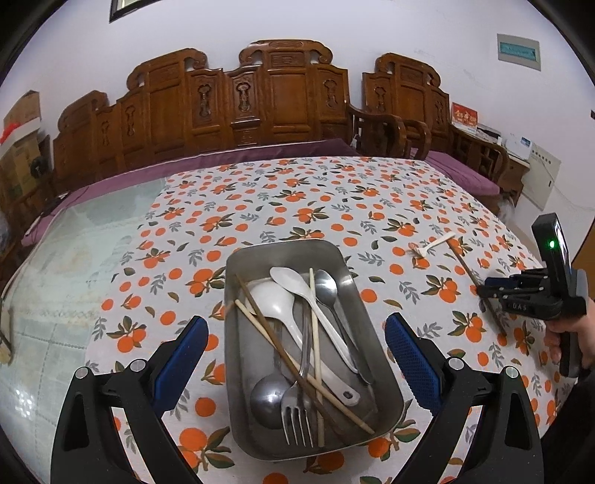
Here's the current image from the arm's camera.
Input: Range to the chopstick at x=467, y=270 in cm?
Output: 29.2
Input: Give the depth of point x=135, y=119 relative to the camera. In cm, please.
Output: 92.0
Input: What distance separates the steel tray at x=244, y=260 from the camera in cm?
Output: 25.2
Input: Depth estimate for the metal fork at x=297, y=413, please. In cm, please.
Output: 15.3
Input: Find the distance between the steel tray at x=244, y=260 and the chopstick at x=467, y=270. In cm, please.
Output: 33.5
